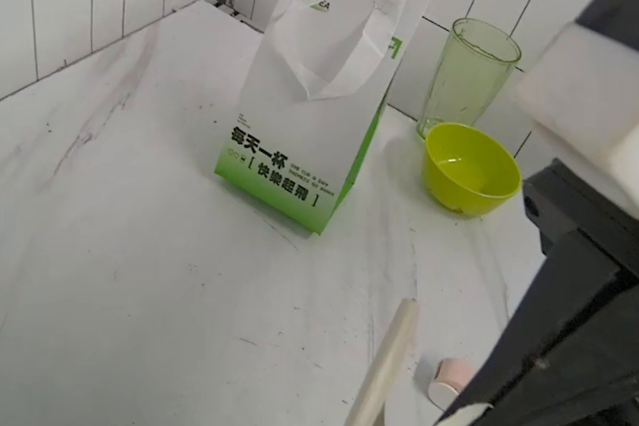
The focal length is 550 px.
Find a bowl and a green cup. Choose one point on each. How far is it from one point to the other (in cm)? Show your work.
Bowl: pixel (481, 162), depth ≈ 64.1 cm
Green cup: pixel (481, 54), depth ≈ 59.2 cm
Difference across the image ≈ 11.1 cm
Depth difference = 64.1 - 59.2 = 4.9 cm
Total distance = √(difference across the image² + depth difference²) = √(11.1² + 4.9²) = 12.1 cm
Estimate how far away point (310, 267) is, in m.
0.493
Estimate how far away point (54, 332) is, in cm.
38.7
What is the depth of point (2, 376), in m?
0.358
